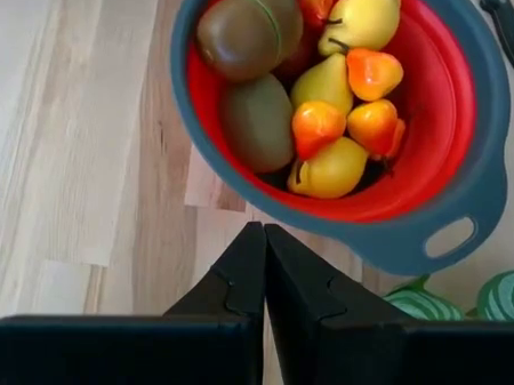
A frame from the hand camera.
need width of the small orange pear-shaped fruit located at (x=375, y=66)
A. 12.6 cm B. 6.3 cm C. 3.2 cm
C
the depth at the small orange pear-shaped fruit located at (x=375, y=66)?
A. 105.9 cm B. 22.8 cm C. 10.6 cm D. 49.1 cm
B
